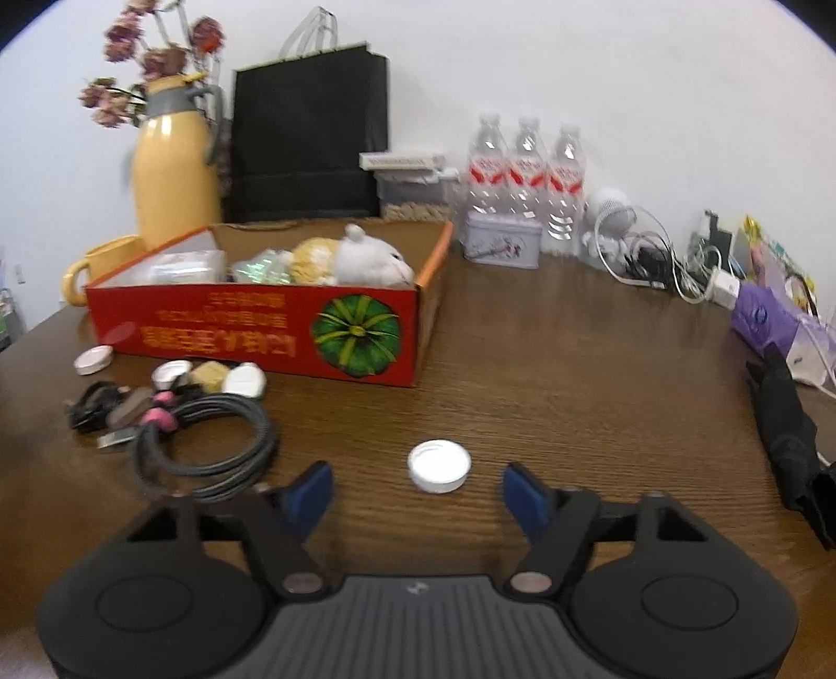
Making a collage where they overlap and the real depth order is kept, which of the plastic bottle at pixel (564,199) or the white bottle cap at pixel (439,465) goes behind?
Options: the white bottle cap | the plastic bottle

the plastic bottle

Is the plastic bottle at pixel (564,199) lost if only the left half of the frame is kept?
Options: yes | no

yes

